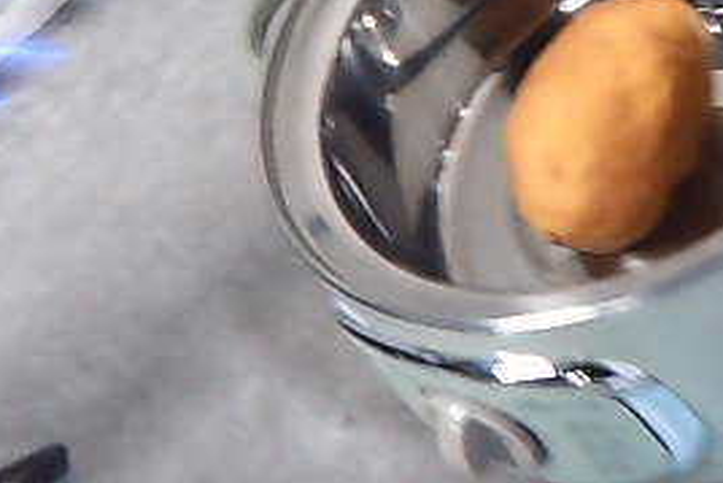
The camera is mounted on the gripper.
Can you estimate how wide the potato actually is (centimeters)? around 6.7 cm
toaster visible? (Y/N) N
